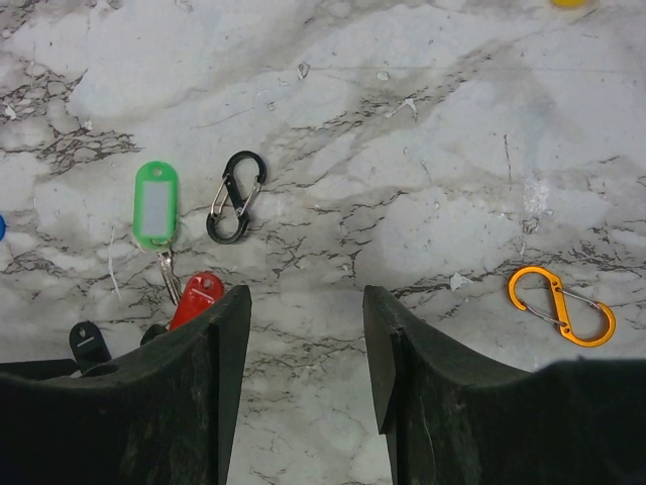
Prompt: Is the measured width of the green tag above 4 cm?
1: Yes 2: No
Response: 2

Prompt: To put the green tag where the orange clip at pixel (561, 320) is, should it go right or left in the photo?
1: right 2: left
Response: 1

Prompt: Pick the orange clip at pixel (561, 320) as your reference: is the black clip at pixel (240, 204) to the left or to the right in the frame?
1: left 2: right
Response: 1

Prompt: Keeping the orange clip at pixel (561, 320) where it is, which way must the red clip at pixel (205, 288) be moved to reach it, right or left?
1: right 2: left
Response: 1

